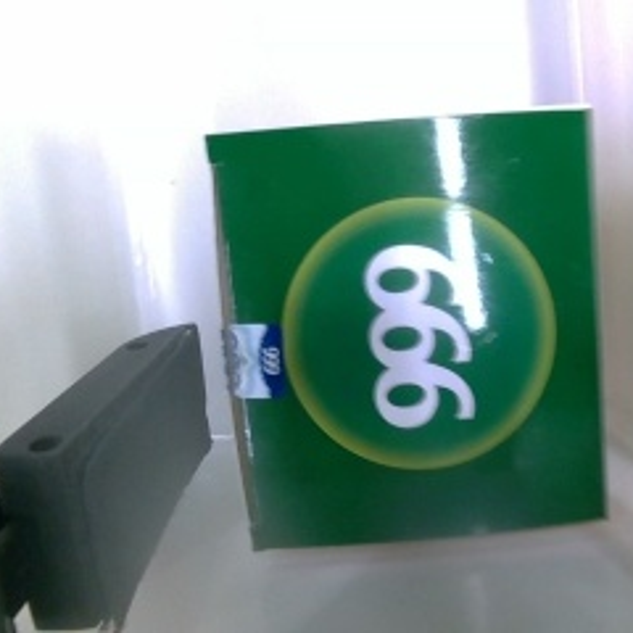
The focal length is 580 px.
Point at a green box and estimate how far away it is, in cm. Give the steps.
Position in the image: (410, 272)
Edges: (396, 123), (427, 536)
Size in the image = √((427 - 396)² + (536 - 123)²) = 414 px
Real size ≈ 8.3 cm
Depth = focal length × real size / size in the image = 580 × 8.3 / 414 = 11.6 cm
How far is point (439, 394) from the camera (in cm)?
11.5
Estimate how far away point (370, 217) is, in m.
0.111
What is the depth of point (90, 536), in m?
0.064
